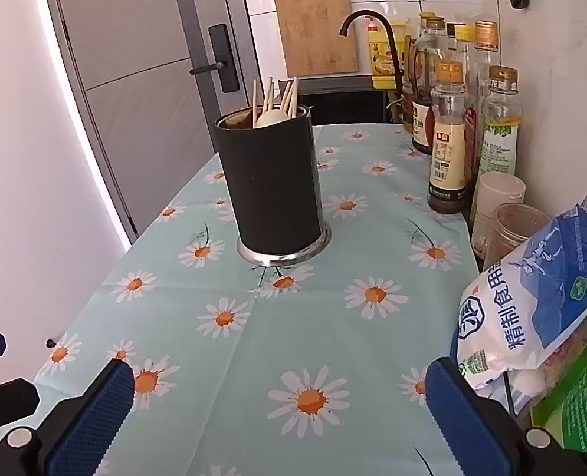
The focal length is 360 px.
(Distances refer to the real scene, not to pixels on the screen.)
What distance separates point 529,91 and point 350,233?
0.943 feet

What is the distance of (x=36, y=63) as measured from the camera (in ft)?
3.928

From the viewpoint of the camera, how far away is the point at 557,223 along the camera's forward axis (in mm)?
229

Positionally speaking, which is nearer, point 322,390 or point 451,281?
point 322,390

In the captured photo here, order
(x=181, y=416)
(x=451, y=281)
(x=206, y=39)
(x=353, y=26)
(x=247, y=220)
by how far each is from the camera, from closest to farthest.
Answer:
(x=181, y=416), (x=451, y=281), (x=247, y=220), (x=353, y=26), (x=206, y=39)

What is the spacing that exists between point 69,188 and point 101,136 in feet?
0.963

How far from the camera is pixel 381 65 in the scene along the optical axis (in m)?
1.083

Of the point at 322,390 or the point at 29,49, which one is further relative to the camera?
the point at 29,49

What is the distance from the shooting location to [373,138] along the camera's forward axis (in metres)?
0.722

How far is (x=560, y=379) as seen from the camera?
19.5 centimetres

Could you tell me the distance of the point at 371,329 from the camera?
0.320m

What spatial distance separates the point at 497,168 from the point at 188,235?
0.413 m

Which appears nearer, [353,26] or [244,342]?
[244,342]

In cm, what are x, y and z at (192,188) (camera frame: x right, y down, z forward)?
(-18.4, -9.1, 64.0)

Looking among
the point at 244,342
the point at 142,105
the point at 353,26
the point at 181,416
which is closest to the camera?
the point at 181,416

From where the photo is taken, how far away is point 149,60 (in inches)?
50.92

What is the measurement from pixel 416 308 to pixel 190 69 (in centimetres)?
132.8

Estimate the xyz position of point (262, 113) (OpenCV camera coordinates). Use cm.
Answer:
(-3.6, -14.9, 41.6)

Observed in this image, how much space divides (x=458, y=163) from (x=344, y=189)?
184 millimetres

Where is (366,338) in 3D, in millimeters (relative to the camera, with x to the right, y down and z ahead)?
(66, 89, 311)

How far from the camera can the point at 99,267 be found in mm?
1721

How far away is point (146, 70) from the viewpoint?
1318mm

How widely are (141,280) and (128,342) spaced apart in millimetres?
106
